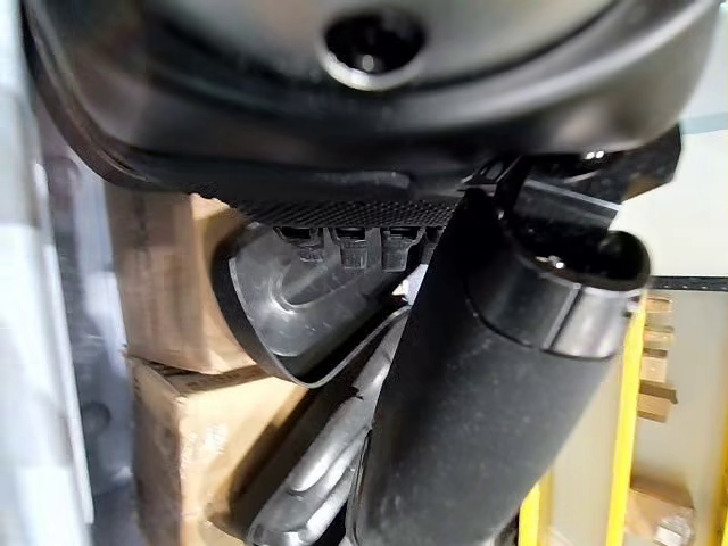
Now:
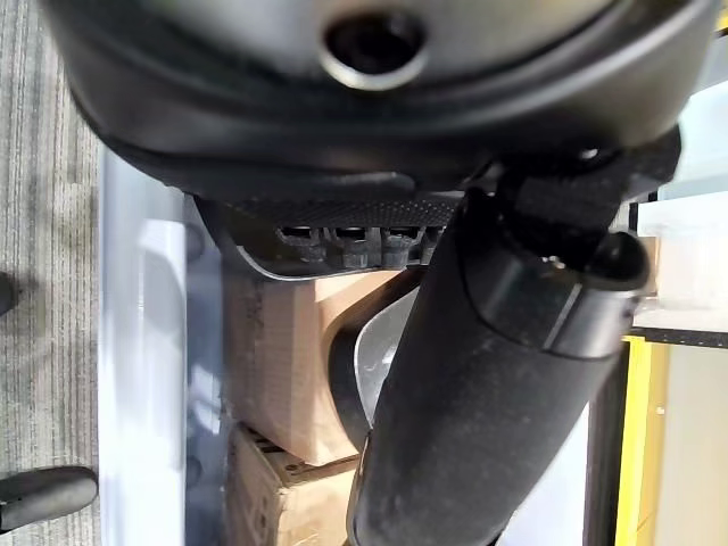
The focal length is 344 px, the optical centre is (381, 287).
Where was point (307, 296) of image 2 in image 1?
[186, 211]
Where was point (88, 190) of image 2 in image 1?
out of view
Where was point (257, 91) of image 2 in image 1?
on the gripper
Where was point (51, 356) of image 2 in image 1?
out of view
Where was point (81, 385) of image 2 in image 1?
out of view
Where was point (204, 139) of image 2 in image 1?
on the gripper
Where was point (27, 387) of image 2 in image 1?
out of view
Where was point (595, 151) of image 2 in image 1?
on the gripper
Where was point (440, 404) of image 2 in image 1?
on the gripper
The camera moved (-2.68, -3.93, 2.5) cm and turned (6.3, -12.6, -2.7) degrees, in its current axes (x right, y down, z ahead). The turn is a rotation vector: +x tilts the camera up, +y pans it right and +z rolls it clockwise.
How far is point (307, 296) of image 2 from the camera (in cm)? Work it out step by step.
In image 1: (186, 211)
Lens distortion: small
With the camera's turn undone = (186, 211) rotated by (-6.3, 12.6, 2.7) degrees = (281, 249)
Parallax in y = 249 - 296 = -47 px
Pixels from centre = 249 - 287 = -38 px
Depth = (focal length × move down - pixels from centre × move ahead) / parallax = (344 × (-3.93) - (-38) × 2.5) / (-47) = (-1351.92 - (-95)) / (-47) = -1256.92 / (-47) = 26.7 cm
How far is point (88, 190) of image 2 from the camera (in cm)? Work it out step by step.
In image 1: out of view, so can't triangulate
Depth by eye ≈ 48.6 cm
